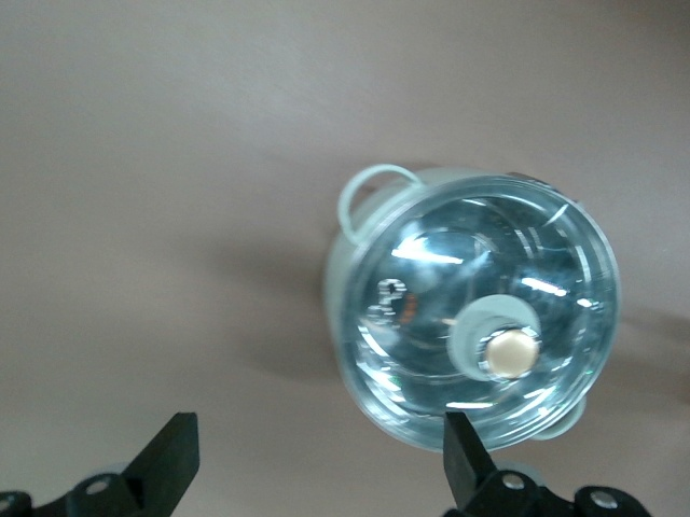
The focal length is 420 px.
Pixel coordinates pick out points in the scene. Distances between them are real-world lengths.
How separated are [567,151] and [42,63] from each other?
0.539m

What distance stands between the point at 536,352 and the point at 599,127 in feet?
1.021

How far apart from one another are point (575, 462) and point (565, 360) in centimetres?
28.6

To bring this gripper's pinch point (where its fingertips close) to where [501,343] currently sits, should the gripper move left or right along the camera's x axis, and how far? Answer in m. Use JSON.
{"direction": "right", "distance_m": 0.115}

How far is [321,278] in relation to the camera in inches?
18.31

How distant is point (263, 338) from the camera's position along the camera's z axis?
18.65 inches

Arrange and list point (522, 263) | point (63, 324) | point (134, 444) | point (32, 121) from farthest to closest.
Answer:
point (134, 444) → point (63, 324) → point (32, 121) → point (522, 263)

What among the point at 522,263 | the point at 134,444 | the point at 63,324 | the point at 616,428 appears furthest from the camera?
the point at 616,428

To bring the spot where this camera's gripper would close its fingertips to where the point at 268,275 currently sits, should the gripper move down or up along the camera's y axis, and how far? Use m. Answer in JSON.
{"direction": "up", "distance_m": 0.049}

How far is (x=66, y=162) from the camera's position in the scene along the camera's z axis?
1.340 ft

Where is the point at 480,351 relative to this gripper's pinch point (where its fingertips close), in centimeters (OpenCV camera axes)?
(10.2, -0.1, 12.5)

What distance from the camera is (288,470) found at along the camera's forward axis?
51.7 cm

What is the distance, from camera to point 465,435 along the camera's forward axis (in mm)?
129

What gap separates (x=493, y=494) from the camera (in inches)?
3.90

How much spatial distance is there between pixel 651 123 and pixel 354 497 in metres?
0.573

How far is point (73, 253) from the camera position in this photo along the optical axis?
0.429 metres

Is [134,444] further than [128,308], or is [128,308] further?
[134,444]

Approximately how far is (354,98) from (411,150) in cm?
8.0

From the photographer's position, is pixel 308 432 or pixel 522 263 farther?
pixel 308 432

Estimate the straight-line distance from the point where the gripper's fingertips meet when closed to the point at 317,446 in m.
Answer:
0.387

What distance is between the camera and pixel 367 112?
0.430m

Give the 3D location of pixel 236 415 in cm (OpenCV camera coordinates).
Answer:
(-13.2, 18.0, 49.1)

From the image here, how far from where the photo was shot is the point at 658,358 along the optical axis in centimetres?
53.8

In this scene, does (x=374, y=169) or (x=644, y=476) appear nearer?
(x=374, y=169)

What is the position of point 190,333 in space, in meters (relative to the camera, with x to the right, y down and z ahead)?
(-0.176, 0.078, 0.463)

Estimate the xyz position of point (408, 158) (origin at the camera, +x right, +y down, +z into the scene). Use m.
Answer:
(0.063, -0.111, 0.445)

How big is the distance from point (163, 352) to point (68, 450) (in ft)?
0.544
